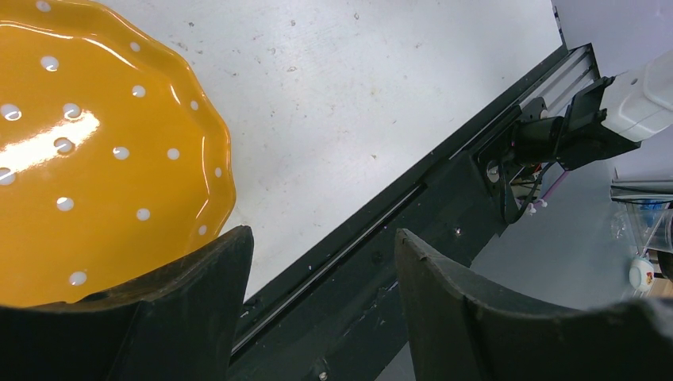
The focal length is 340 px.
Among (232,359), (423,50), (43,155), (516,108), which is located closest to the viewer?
(43,155)

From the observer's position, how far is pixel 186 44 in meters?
0.277

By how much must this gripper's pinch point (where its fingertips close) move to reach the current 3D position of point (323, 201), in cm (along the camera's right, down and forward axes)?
(-0.6, -1.1, 19.5)

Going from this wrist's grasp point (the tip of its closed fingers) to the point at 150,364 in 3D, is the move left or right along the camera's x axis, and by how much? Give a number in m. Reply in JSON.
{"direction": "left", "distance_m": 0.032}

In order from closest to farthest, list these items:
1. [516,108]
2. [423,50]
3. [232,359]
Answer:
[232,359] < [423,50] < [516,108]

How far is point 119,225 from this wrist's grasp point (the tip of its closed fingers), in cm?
14.4

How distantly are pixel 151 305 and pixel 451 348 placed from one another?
64 millimetres

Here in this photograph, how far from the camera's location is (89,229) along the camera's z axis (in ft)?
0.668

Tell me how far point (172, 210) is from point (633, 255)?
93.8cm

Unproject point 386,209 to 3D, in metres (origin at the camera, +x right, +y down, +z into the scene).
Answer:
(0.059, 0.017, 0.391)

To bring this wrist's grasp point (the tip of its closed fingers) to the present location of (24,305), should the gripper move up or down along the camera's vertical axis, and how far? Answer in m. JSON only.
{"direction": "down", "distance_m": 0.044}

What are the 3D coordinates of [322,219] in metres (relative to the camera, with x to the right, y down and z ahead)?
(-0.012, 0.025, 0.344)

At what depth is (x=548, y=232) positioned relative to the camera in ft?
1.850

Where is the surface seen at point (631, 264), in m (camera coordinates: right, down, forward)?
(0.646, 0.152, 0.739)

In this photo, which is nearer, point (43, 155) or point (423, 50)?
point (43, 155)

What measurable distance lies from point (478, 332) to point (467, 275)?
3.3cm

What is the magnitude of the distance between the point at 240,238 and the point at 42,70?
16.7 cm

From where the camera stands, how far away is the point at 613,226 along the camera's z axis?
0.696 m

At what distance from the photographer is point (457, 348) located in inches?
2.82

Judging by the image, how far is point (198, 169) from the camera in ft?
0.779

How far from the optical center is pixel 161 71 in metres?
0.222

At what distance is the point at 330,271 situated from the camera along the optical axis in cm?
35.2

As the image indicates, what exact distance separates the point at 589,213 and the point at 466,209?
357 mm

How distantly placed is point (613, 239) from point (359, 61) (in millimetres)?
681

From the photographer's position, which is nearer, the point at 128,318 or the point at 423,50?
the point at 128,318

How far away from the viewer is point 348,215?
361mm

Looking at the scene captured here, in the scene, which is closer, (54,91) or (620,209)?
(54,91)
